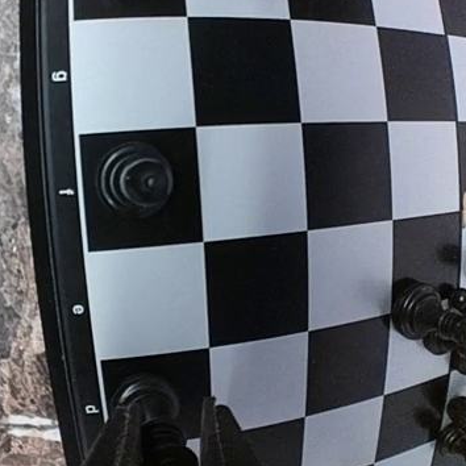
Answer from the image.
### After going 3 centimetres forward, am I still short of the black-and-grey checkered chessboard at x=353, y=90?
Yep

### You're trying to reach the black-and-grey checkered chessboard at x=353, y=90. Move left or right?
Right

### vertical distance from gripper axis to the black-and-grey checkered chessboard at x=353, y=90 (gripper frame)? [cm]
Up 6.1 centimetres

